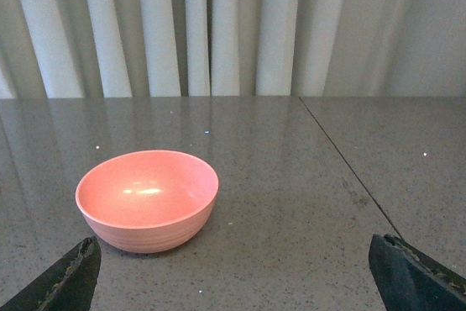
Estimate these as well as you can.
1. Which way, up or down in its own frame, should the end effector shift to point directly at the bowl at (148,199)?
The gripper should go down.
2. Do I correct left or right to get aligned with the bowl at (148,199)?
I'm going with left.
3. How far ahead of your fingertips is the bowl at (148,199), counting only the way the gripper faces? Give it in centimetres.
Around 24.4 cm forward.
